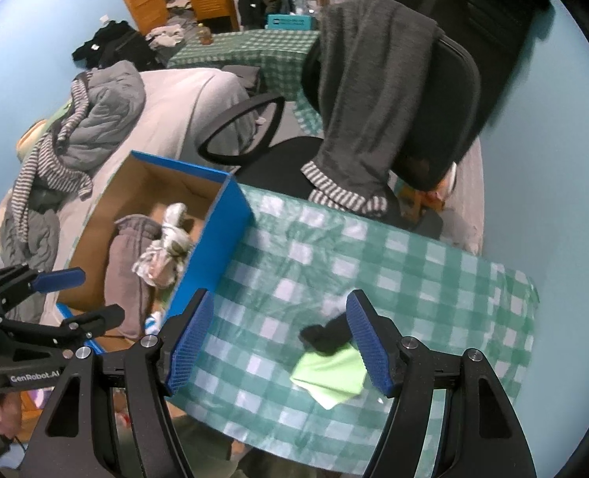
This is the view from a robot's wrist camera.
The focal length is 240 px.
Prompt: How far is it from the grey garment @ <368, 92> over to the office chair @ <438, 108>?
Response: My estimate is 170 mm.

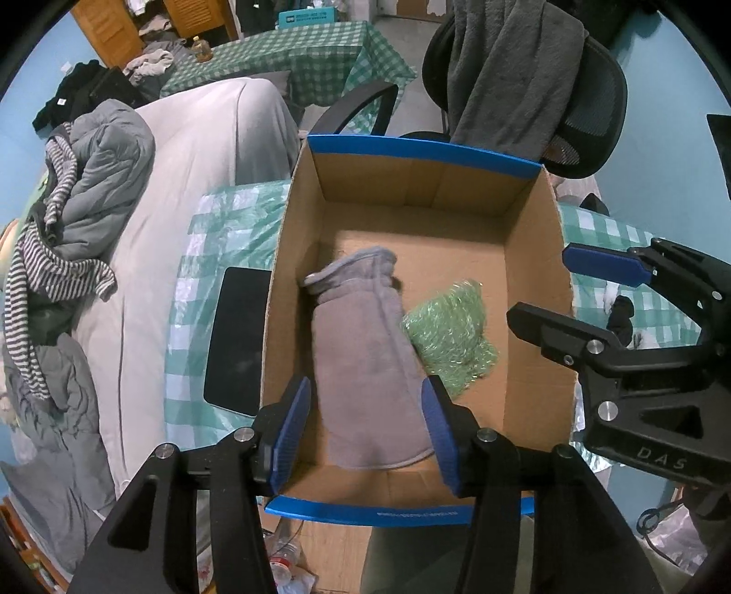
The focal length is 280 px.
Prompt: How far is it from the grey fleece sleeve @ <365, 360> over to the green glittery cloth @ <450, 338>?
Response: My estimate is 92 mm.

